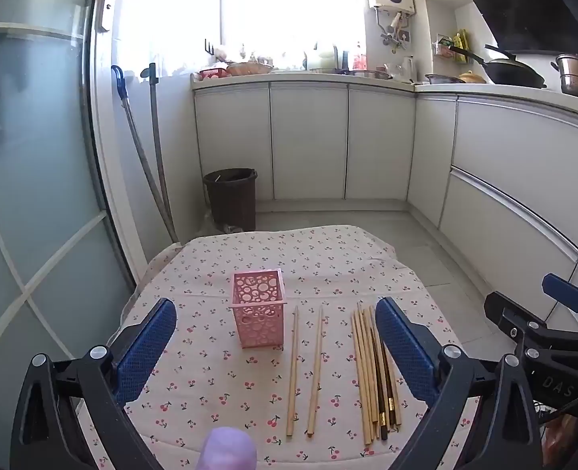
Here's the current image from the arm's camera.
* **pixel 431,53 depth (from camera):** 110.2 centimetres.
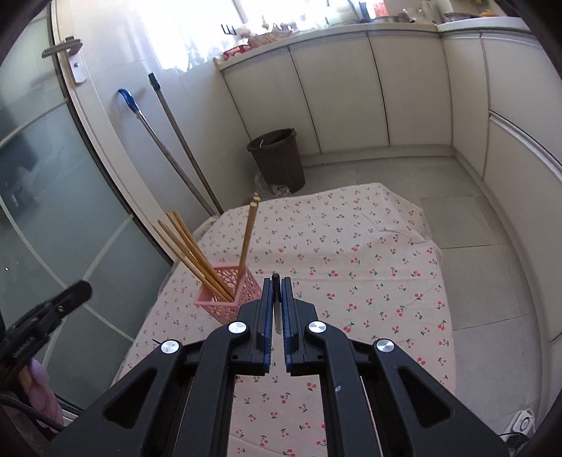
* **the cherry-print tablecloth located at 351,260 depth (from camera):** 37.7 centimetres.
